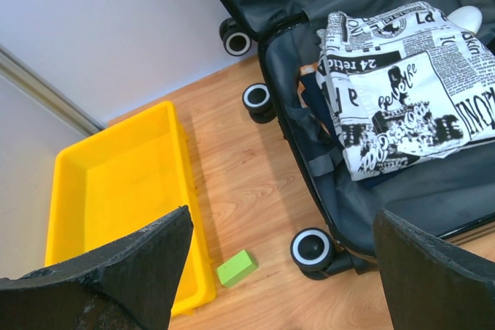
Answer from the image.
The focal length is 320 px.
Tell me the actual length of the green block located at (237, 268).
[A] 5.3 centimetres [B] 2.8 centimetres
[A] 5.3 centimetres
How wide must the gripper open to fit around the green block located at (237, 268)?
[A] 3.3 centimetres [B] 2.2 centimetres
[A] 3.3 centimetres
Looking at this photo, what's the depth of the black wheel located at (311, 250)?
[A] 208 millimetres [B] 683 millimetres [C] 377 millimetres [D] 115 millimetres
[C] 377 millimetres
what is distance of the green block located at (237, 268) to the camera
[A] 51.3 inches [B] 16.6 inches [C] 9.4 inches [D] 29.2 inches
[B] 16.6 inches
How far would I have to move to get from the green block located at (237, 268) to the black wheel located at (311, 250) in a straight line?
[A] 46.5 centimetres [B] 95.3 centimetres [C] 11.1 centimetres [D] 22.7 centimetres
[C] 11.1 centimetres
